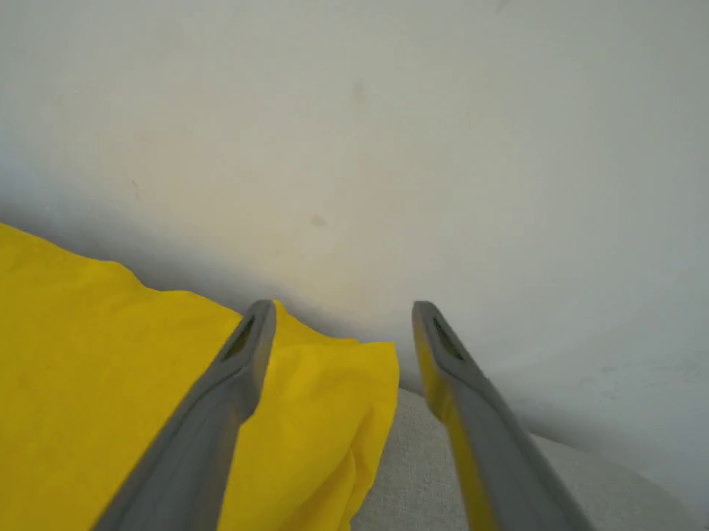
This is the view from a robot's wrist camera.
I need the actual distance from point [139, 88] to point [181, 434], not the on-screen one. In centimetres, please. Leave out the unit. 16.3
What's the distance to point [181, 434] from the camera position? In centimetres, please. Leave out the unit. 6.4
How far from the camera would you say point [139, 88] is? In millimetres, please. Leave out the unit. 162
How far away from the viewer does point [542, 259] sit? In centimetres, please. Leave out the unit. 18.7
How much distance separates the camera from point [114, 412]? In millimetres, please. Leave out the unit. 182
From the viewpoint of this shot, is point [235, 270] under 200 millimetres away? nope
